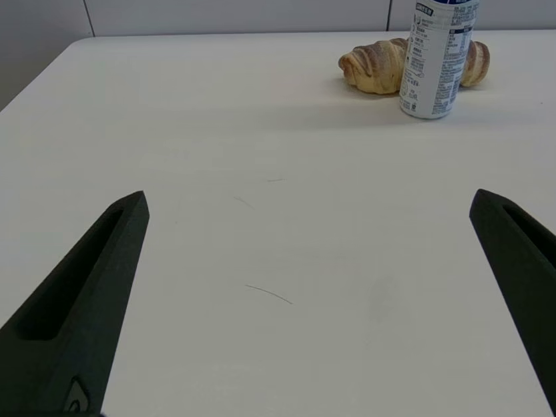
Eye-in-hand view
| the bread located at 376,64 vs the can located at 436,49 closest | The can. |
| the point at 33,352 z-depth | 67 mm. |
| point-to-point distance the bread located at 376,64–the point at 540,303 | 366 mm. |
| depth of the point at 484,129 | 381 mm. |
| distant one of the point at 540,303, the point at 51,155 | The point at 51,155. |
